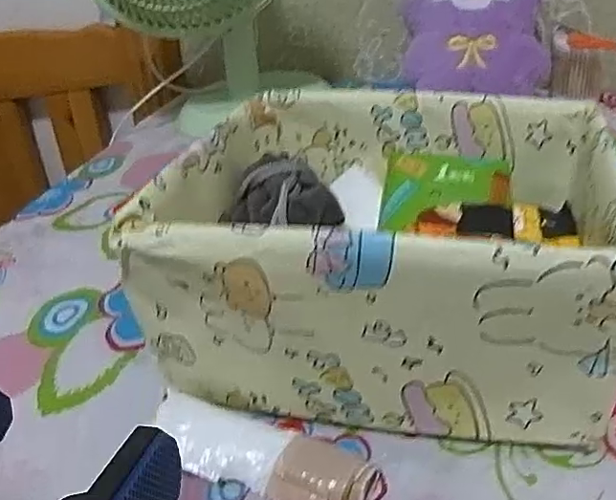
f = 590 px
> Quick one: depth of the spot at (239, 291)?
21.0 centimeters
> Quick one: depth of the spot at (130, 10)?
49.8 centimeters
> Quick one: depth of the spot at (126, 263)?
22.2 centimeters
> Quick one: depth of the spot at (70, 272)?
39.5 centimeters
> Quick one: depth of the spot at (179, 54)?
74.2 centimeters
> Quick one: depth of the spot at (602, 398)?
19.4 centimeters
